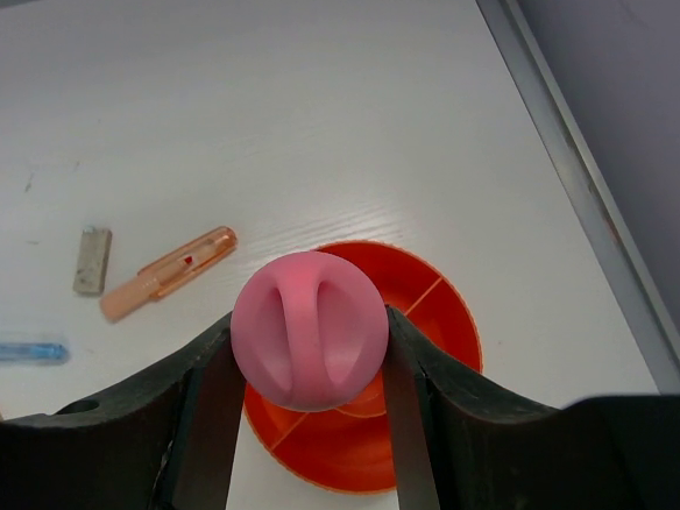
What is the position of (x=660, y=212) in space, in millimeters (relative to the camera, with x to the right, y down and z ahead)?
(277, -37, 399)

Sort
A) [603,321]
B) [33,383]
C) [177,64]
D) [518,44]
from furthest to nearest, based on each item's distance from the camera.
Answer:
[518,44]
[177,64]
[603,321]
[33,383]

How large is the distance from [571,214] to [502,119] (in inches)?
4.18

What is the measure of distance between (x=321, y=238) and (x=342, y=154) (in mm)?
80

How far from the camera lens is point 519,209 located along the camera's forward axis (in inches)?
15.90

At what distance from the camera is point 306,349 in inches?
4.34

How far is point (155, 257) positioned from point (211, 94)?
0.517 feet

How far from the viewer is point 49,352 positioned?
1.112 ft

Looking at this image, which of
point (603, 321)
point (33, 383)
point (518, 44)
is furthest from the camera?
point (518, 44)

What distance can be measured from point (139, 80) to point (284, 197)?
177 mm

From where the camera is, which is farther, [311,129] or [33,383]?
[311,129]

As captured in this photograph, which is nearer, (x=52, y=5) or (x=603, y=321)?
(x=603, y=321)

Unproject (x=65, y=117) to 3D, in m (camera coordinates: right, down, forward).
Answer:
(-0.245, -0.123, 0.403)

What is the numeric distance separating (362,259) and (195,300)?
14.9cm

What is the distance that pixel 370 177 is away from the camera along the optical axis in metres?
0.404

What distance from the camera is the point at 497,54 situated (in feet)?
1.455

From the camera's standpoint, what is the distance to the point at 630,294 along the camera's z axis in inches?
15.73

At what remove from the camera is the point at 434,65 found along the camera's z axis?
1.435 ft

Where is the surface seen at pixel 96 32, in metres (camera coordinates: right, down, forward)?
(-0.230, -0.210, 0.428)

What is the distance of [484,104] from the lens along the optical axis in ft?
1.410

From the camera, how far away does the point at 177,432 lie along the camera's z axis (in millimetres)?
79

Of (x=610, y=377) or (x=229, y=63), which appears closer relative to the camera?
(x=610, y=377)

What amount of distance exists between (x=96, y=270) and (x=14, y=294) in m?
0.070
